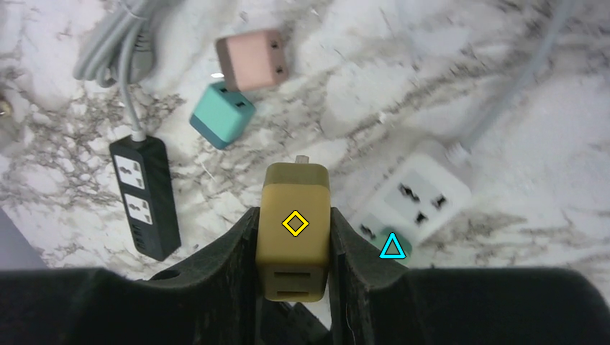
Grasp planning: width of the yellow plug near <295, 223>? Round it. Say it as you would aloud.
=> one inch
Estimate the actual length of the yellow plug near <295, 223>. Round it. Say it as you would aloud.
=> two inches
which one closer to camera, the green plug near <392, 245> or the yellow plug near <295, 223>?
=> the yellow plug
